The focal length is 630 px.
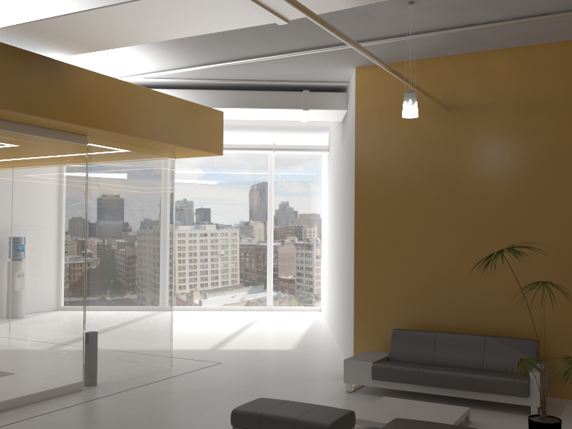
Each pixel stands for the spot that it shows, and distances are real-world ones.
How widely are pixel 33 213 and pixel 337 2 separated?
4.44 meters

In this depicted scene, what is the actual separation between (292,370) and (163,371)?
6.26 feet

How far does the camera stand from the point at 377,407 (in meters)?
6.78

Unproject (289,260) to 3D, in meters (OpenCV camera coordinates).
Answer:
(0.11, 1.25, 17.24)

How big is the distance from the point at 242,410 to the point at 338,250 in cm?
647

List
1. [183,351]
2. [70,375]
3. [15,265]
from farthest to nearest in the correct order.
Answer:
[183,351] → [70,375] → [15,265]

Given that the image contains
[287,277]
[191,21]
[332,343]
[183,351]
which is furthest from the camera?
[287,277]

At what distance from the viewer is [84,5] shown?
5.87 metres

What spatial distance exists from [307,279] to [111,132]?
1000cm

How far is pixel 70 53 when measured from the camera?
287 inches

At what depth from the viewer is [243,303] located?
17199 millimetres

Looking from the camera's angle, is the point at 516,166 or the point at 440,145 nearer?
the point at 516,166

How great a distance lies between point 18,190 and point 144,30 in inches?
100

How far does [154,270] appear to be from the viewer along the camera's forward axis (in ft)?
30.8

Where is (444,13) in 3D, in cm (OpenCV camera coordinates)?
(177, -225, 700)

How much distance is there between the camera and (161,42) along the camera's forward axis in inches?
326

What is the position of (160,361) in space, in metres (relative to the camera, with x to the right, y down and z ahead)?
(-1.87, 2.19, 9.49)

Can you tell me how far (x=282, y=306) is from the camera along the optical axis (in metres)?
17.2

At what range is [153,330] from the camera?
30.7 feet

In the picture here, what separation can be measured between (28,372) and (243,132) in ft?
28.8

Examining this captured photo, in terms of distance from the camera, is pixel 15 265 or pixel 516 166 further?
pixel 516 166

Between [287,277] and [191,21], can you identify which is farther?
[287,277]

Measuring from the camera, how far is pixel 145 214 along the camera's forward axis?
9263 mm
